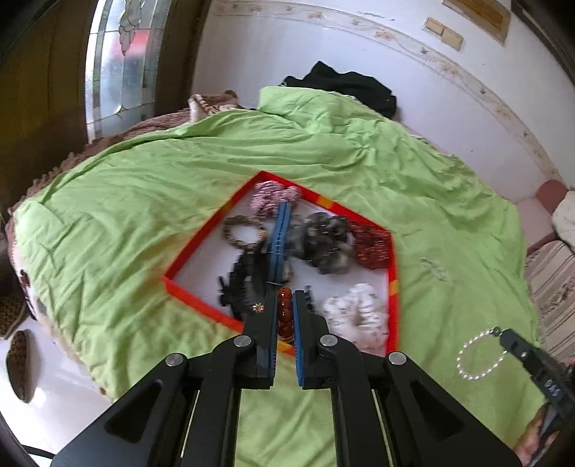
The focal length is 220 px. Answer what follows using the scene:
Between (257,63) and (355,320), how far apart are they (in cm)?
106.3

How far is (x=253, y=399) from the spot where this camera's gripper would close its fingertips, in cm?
11.3

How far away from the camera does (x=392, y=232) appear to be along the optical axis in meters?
0.425

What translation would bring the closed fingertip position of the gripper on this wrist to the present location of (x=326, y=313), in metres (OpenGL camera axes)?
(0.043, -0.042, -0.089)

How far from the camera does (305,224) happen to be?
0.910ft

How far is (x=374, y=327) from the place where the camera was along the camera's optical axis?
0.221m

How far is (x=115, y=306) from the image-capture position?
0.160 meters

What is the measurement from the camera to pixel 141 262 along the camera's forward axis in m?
0.203

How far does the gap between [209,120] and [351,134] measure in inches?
15.64

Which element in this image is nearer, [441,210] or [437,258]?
[437,258]

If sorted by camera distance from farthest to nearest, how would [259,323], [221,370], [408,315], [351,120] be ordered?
[351,120] → [408,315] → [259,323] → [221,370]

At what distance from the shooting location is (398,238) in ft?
1.367

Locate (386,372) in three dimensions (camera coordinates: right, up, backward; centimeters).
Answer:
(3.5, -4.6, -6.1)

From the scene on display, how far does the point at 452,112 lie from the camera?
0.591 metres

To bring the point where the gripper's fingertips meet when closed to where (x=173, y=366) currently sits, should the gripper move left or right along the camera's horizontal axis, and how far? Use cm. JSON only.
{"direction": "left", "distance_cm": 3.8}

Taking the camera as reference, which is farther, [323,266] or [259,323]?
[323,266]

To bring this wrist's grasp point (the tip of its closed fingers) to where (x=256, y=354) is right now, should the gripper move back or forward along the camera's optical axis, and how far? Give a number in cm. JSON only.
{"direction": "back", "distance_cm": 5.2}

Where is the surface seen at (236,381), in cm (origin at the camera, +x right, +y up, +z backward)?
(-1.7, -4.8, -6.3)

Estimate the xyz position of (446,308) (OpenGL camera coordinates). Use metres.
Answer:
(0.294, -0.125, -0.314)

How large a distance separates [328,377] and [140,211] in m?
0.289

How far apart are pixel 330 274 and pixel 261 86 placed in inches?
37.15

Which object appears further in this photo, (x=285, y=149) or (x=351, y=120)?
(x=351, y=120)

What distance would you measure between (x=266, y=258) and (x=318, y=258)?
2.52 inches

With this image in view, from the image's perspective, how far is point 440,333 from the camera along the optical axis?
27.2 centimetres

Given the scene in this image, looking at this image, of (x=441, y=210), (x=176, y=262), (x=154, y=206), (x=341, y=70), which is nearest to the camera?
(x=176, y=262)

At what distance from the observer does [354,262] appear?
0.318m

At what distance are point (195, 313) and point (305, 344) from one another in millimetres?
157
